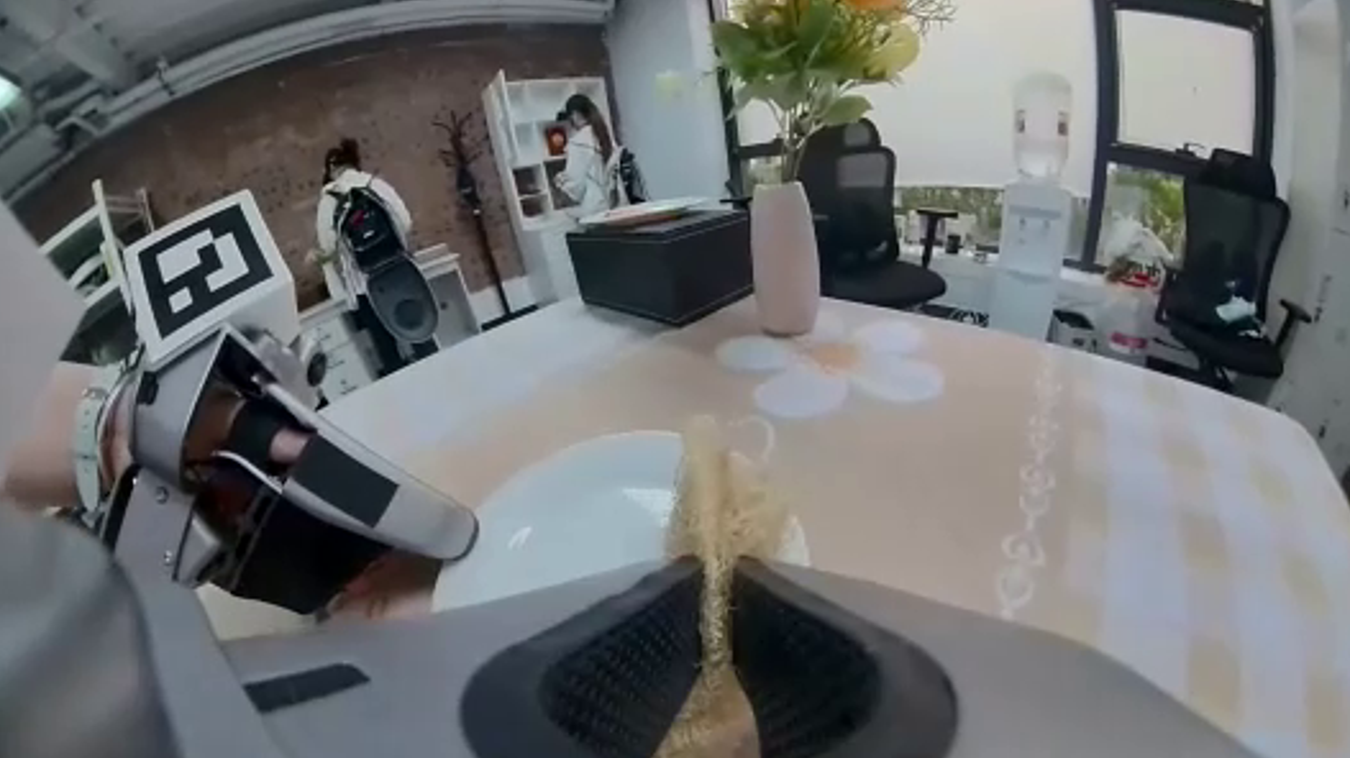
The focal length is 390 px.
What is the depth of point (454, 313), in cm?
231.7
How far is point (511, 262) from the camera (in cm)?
279.0
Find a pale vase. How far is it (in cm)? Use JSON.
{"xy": [780, 216], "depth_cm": 28.9}
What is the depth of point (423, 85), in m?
1.944
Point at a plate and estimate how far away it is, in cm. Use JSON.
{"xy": [657, 211], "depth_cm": 38.8}
